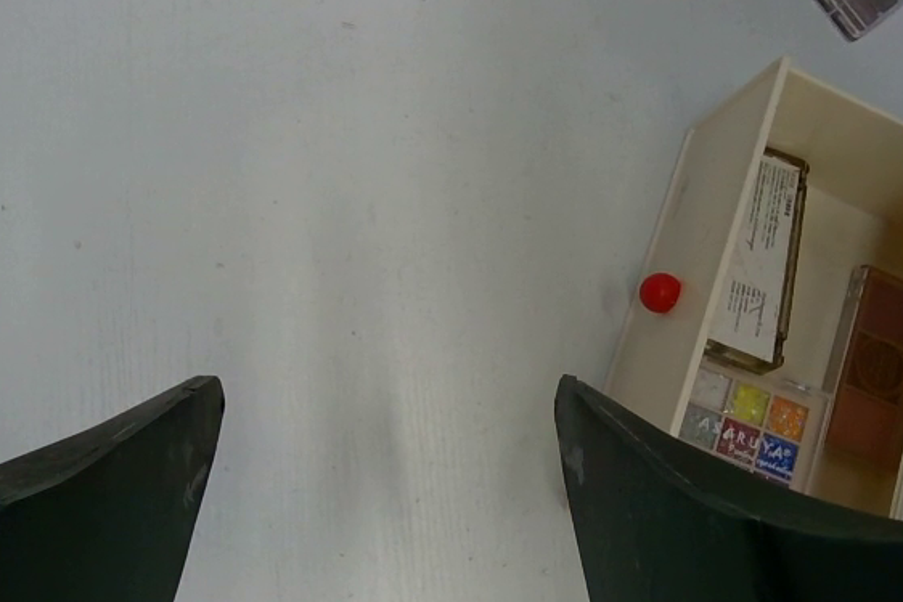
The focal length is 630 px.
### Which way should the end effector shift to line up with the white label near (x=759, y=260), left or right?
Right for the white label near (x=759, y=260).

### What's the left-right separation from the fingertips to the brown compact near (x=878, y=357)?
Just about 10.2 in to the right.

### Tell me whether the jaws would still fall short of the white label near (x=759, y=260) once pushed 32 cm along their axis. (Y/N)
N

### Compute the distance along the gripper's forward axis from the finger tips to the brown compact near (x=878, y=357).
Close to 4.8 in.

